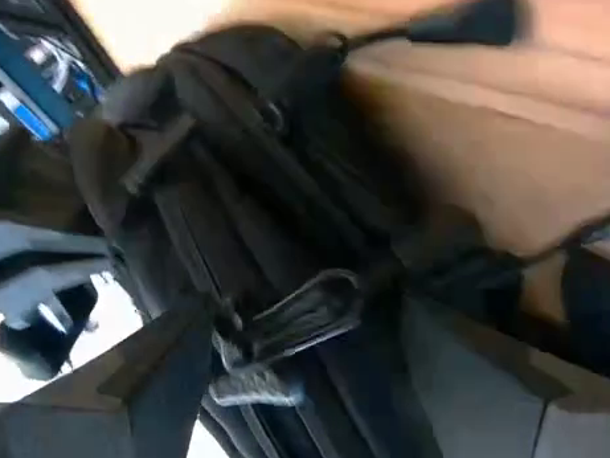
Question: Is point (473, 418) nearer the camera than point (548, 107), or is it the reverse?
Answer: Point (473, 418).

Question: What depth does the camera see point (31, 203) at?
Answer: 0.164 m.

Question: What's the distance to point (166, 338) from the camera position?
Answer: 0.075 m.

Question: Range to point (213, 287)?
Answer: 0.129 m.

Question: So how far away from us is point (158, 236) in this picture?
Answer: 0.143 m.

Question: Find the distance between point (331, 351) and the camera.
Answer: 0.120 m.

